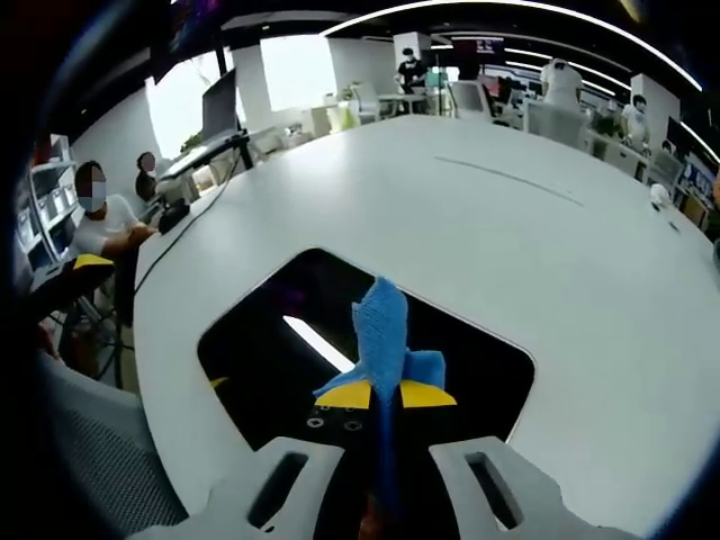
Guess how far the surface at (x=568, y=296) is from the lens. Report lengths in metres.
Roughly 0.159 metres.
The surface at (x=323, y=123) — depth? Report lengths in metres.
Depth: 3.649 metres.
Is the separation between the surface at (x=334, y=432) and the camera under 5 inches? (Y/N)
Y
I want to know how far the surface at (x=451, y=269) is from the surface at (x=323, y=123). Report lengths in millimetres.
Just about 4563 millimetres.
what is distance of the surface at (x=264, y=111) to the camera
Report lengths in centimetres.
Around 337.8 centimetres.
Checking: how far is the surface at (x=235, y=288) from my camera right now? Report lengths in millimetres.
214 millimetres.
